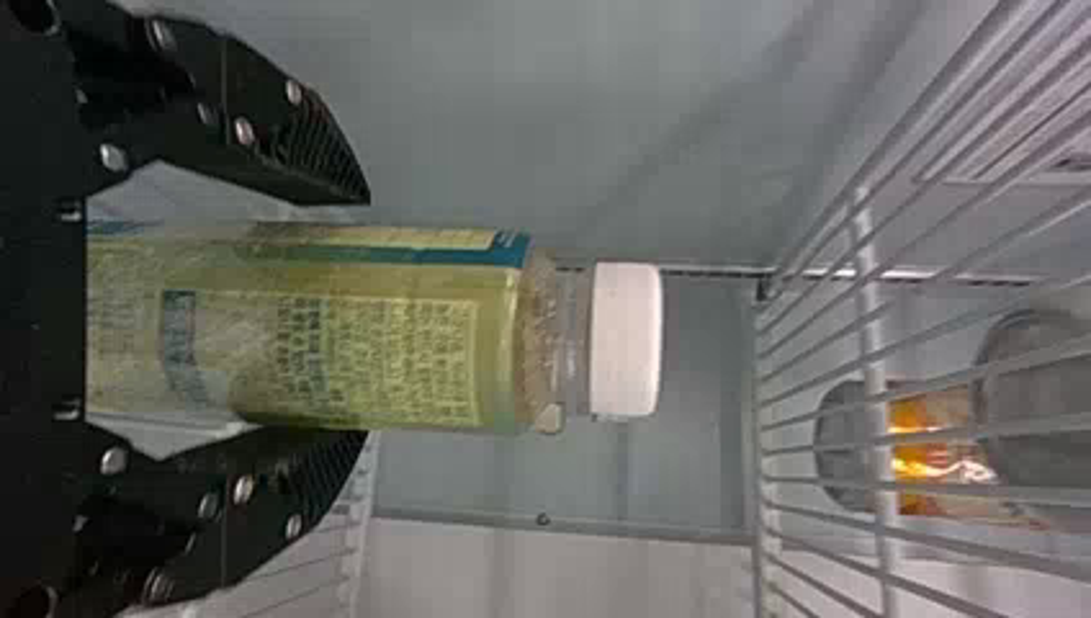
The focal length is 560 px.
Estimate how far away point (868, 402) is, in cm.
23.1
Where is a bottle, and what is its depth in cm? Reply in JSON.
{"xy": [338, 328], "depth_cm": 12.8}
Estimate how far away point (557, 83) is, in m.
0.228
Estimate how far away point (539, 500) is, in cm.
41.7
